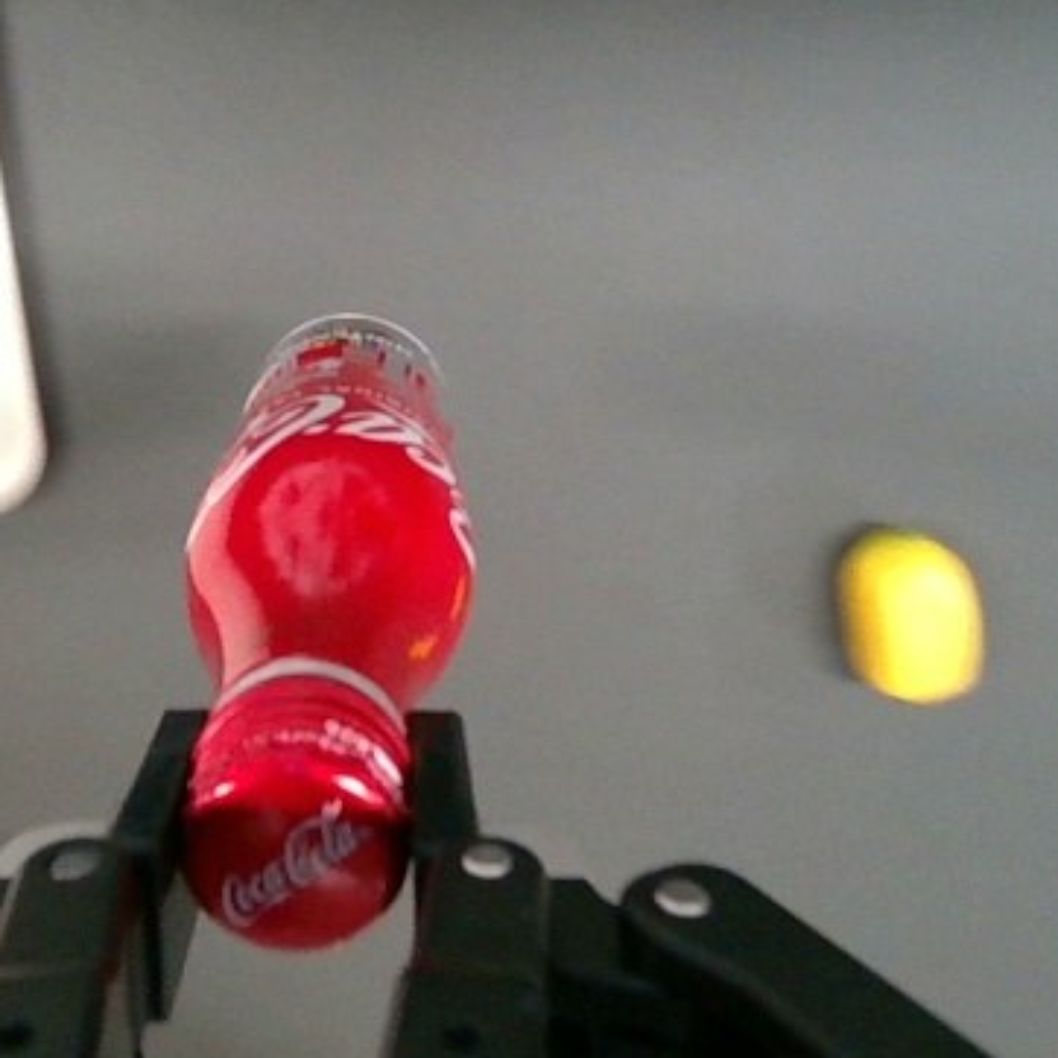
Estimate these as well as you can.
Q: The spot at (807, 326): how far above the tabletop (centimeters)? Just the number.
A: 0.0
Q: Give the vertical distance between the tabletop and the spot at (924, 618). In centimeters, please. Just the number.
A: 4.1
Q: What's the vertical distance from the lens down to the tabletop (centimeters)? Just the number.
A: 48.4
